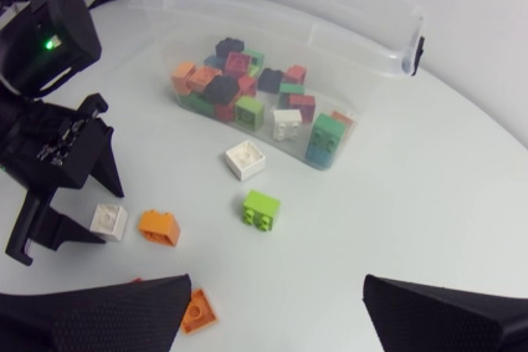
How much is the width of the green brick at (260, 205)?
It measures about 3.2 centimeters.
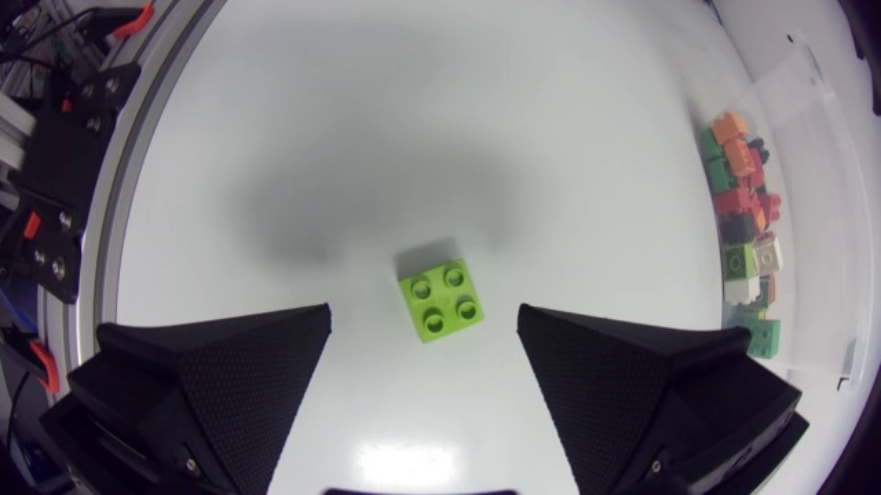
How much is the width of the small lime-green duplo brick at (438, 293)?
It measures about 3.1 centimeters.
